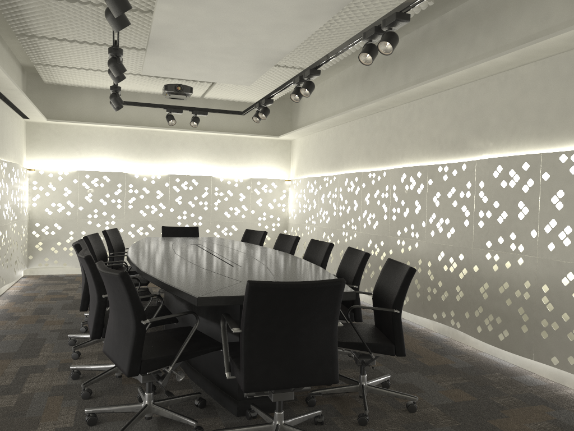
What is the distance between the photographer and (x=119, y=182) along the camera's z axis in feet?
22.3

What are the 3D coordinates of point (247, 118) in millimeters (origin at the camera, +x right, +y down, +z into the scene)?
(-597, -1460, 7504)

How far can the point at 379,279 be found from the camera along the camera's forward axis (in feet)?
9.29

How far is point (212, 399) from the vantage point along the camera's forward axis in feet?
8.67

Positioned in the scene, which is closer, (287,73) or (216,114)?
(287,73)

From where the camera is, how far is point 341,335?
254cm

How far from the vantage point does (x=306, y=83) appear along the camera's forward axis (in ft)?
12.5

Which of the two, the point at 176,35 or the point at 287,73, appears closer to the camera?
the point at 176,35

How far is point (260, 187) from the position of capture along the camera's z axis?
24.4 feet

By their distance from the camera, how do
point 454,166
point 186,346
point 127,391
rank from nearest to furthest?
point 186,346 → point 127,391 → point 454,166

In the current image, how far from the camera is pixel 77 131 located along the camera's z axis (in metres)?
6.74

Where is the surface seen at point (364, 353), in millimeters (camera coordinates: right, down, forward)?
(410, 734, 2642)

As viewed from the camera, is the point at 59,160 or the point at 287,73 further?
the point at 59,160

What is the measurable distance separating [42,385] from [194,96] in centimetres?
488

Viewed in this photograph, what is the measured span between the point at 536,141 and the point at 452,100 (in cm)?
97

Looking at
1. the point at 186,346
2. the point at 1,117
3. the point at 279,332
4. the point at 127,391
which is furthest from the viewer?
the point at 1,117

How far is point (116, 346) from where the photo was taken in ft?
7.27

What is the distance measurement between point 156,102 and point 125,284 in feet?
18.0

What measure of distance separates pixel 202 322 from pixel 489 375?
1834 mm

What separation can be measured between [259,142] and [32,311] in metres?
4.09

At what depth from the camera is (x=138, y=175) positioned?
6.90 metres

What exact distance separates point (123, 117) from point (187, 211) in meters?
1.57

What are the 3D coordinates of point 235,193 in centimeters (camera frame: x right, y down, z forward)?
(-76, -32, 735)
